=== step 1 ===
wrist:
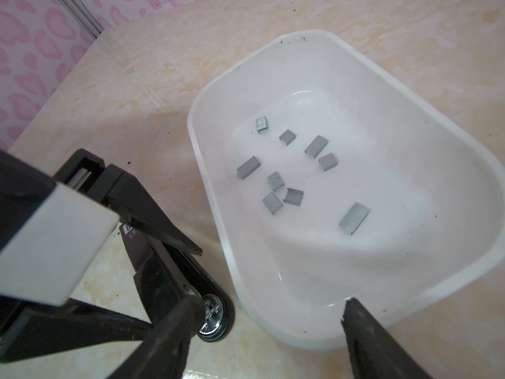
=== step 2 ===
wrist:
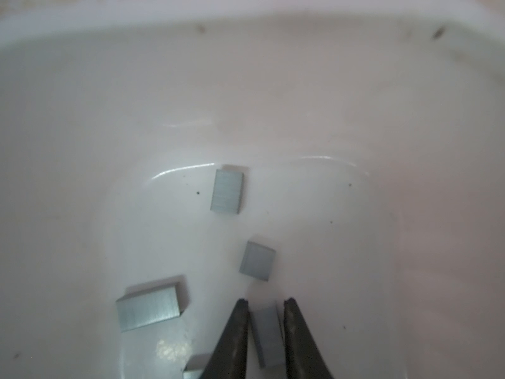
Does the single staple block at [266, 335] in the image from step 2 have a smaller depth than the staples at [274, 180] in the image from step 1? yes
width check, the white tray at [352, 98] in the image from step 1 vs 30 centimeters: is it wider no
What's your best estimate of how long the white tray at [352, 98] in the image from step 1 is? 24.6 centimeters
